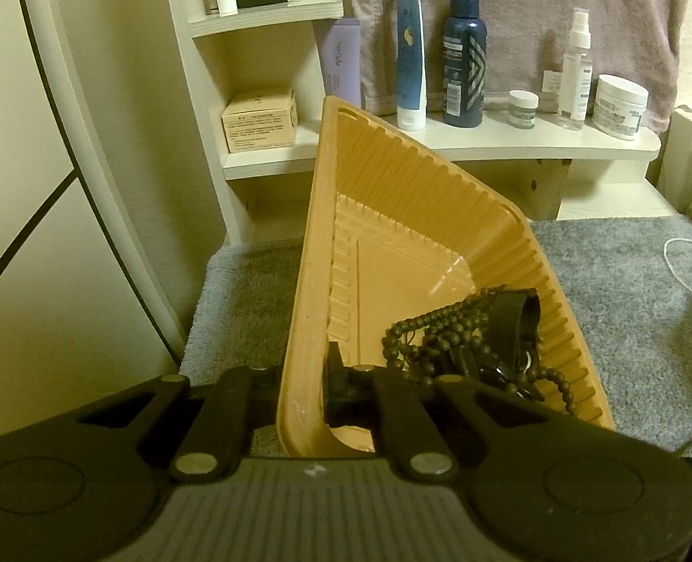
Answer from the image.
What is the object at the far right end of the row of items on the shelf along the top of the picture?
A white lidded jar
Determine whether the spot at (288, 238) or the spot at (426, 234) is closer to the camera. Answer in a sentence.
The closer one is the spot at (426, 234).
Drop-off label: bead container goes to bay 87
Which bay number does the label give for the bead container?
Bay 87
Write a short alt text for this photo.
A black gripper holds the edge of a tilted yellow-orange container with dark beads inside, in front of shelves of toiletries.
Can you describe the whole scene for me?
A black gripper at the bottom of the view is at the rim of a ribbed, yellow-orange plastic container holding dark beaded strands and other black items. Behind it is a surface covered in grey fabric, with pale shelves holding bottles, a tube, jars and a small box. A purplish-grey cloth hangs behind the shelves.
